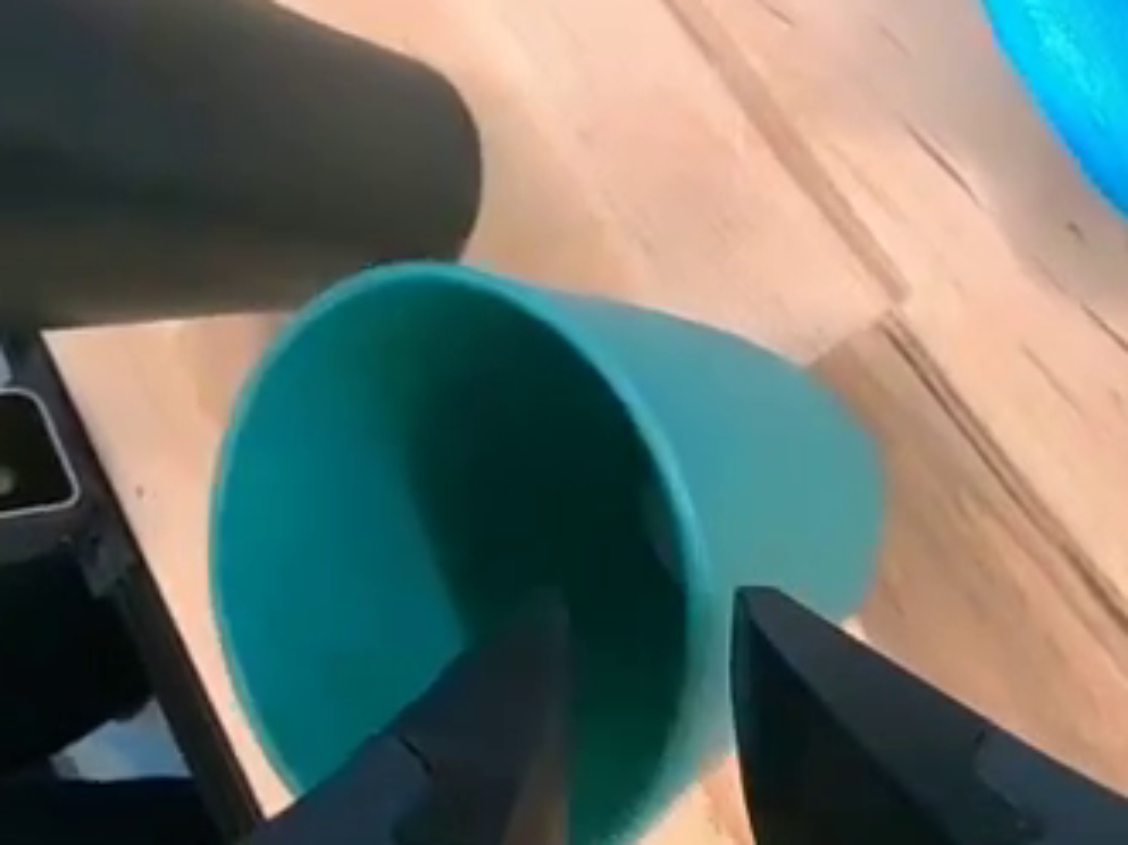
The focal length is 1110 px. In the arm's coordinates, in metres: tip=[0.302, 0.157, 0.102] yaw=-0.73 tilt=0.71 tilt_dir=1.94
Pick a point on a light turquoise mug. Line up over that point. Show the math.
Light turquoise mug: pixel (509, 441)
Where the gripper would land: (987, 519)
Gap right in the image ≈ -0.064 m
Gap up in the image ≈ 0.014 m
Image right, in the arm's axes = (cos(yaw), sin(yaw)) = (cos(-0.73), sin(-0.73)) = (0.745, -0.667)
Image up, in the arm's axes = (-sin(yaw), cos(yaw)) = (0.667, 0.745)
Move = gap right × image right + gap up × image up = -0.064 × (0.745, -0.667) + 0.014 × (0.667, 0.745) = (-0.038, 0.053) m
New position = tip + move = (0.302, 0.157) + (-0.038, 0.053) = (0.264, 0.210) m
Distance to move = √((-0.038)² + 0.053²) = 0.065 m
Lined up before the move (within 0.02 m)? 0.065 ≥ 0.02, so no
